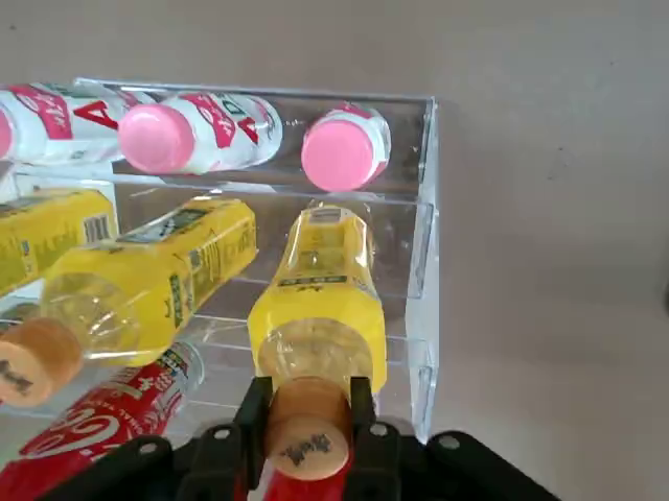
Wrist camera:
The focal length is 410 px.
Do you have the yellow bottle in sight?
Yes.

